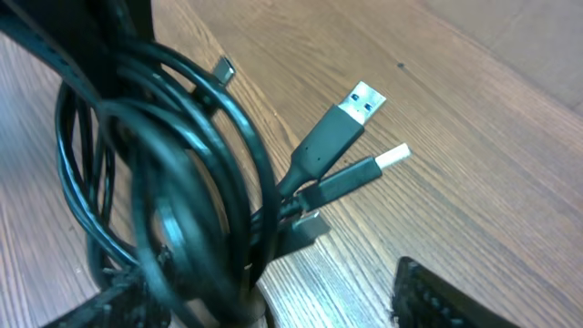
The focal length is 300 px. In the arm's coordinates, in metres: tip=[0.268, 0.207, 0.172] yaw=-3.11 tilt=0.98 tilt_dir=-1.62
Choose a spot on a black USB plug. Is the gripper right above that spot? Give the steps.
Black USB plug: pixel (339, 128)
Where the gripper would land: (263, 313)
Gap right in the picture ≈ 0.015 m
Gap up in the picture ≈ 0.046 m
Picture right, in the arm's axes = (cos(yaw), sin(yaw)) = (cos(-3.11), sin(-3.11)) = (-1.000, -0.032)
Picture up, in the arm's axes = (-sin(yaw), cos(yaw)) = (0.032, -1.000)
Move = gap right * picture right + gap up * picture up = 0.015 * (-1.000, -0.032) + 0.046 * (0.032, -1.000) = (-0.014, -0.046) m
Target = tip + move = (0.268, 0.207) + (-0.014, -0.046) = (0.254, 0.161) m
Length of the move = sqrt((-0.014)^2 + (-0.046)^2) = 0.048 m
Lined up (within 0.02 m)? 0.048 >= 0.02, so no
